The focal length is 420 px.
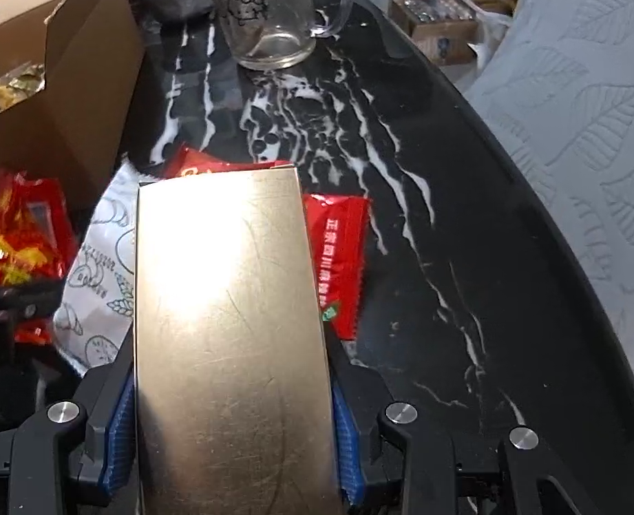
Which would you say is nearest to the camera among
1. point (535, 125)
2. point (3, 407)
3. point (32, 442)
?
point (32, 442)

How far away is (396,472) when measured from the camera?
0.071 meters

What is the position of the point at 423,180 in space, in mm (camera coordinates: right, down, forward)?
(60, -41, 228)

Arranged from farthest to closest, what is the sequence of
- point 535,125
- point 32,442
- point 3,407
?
point 535,125
point 3,407
point 32,442

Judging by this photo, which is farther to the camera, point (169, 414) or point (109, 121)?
point (109, 121)

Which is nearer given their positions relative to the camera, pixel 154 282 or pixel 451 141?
pixel 154 282

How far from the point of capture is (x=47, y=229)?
18.5 centimetres

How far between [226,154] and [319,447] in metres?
0.208

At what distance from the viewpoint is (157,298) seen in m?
0.094

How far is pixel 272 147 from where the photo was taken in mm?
256

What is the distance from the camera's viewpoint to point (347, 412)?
0.085 metres

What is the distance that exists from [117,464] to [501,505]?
7.3 centimetres

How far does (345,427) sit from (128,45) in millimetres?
369

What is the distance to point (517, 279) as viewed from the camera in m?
0.187

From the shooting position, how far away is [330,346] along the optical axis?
0.104 m

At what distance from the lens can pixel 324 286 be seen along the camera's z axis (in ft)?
0.589

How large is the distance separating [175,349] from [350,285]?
9.9 cm

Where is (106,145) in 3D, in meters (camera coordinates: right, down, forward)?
(-0.139, -0.074, 0.250)

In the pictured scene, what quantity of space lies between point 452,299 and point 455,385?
0.131 ft

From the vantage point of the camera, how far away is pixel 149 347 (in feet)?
0.298

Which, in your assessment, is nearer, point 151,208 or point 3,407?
point 151,208

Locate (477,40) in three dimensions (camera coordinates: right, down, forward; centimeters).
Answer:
(68.4, -83.1, 146.2)
